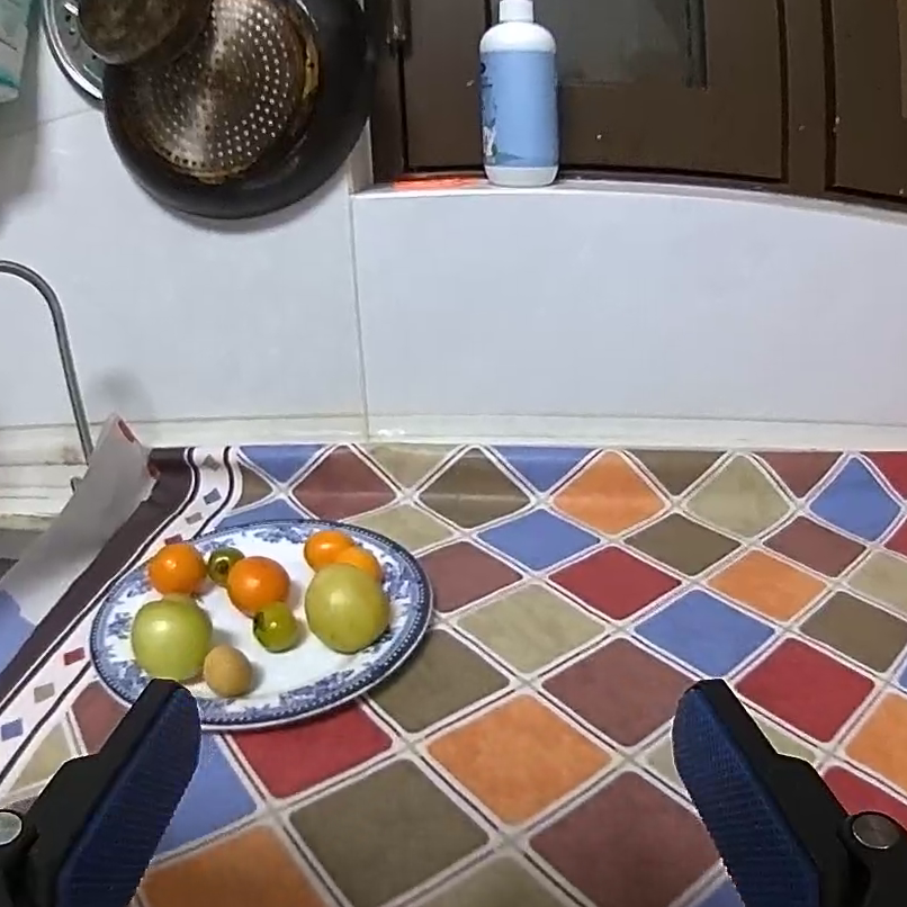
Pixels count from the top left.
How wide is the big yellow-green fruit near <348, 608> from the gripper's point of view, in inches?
2.0 in
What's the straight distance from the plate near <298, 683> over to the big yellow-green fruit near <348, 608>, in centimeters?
5.1 cm
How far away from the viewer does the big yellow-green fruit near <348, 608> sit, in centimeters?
38.5 cm
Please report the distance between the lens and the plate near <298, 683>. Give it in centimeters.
37.2 cm
